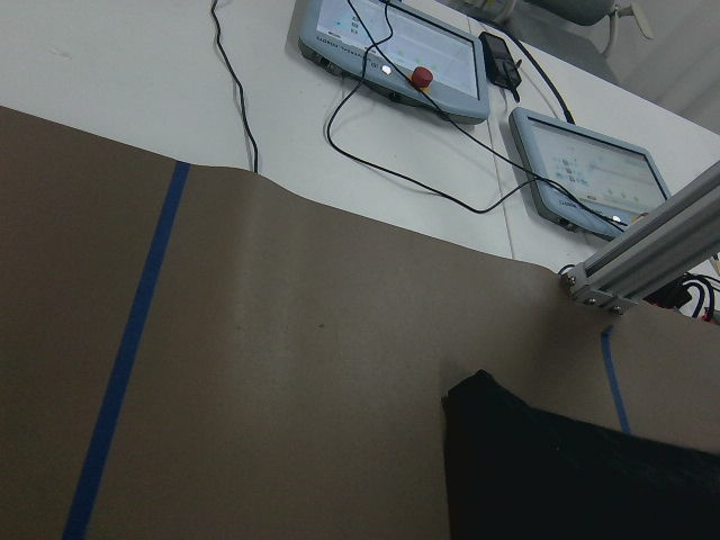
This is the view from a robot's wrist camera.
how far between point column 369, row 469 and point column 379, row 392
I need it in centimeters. 5.4
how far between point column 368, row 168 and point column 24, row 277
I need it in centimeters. 42.7
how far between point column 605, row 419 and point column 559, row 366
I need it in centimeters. 5.7
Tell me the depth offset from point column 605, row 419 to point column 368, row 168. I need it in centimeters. 21.4
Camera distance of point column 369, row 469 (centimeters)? 33.5
